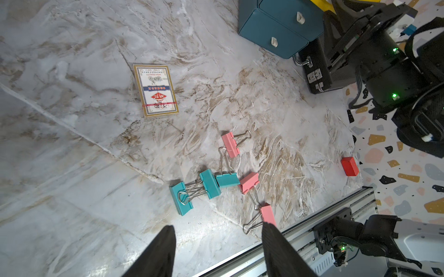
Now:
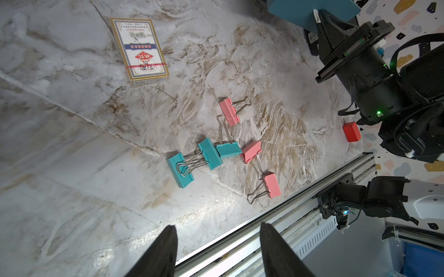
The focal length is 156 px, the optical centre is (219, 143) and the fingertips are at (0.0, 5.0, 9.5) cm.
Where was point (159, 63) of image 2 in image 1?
[171, 102]
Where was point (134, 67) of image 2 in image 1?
[149, 106]
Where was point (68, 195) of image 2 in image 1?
[79, 216]
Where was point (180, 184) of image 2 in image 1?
[179, 211]
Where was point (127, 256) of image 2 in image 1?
out of view
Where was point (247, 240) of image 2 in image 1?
[241, 271]
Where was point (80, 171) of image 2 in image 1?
[92, 194]
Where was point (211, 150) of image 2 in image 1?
[211, 180]
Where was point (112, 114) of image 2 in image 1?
[126, 145]
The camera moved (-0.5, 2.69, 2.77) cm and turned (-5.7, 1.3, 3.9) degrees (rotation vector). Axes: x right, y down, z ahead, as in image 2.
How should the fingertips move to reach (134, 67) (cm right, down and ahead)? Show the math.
Same point in image 1: (149, 106)
Lens distortion: small, but non-square pixels can throw off triangulation
Depth by eye ≈ 22.9 cm
Right of the camera ≈ -12.5 cm
Down from the camera ≈ -10.5 cm
From the fingertips = (right, down, depth) - fingertips = (-12.5, -10.5, 22.9) - (0.0, 5.0, 9.5) = (-12.5, -15.5, 13.4) cm
Between the fingers? no
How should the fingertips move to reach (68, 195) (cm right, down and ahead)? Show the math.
Same point in image 1: (79, 216)
Lens distortion: small
Without the rotation = (79, 216) rotated by (5.7, -1.3, -3.9) degrees = (83, 208)
Shift in x = 83 - 68 = 15 px
Pixels from centre = 83 - 219 = -136 px
Depth = (focal length · move right - pixels from centre · move ahead) / shift = (156 · (-0.5) - (-136) · 2.77) / 15 = (-78 - (-376.72)) / 15 = 298.72 / 15 = 19.9 cm
Right of the camera ≈ -19.3 cm
Down from the camera ≈ 6.1 cm
From the fingertips = (right, down, depth) - fingertips = (-19.3, 6.1, 19.9) - (0.0, 5.0, 9.5) = (-19.3, 1.1, 10.4) cm
Between the fingers? no
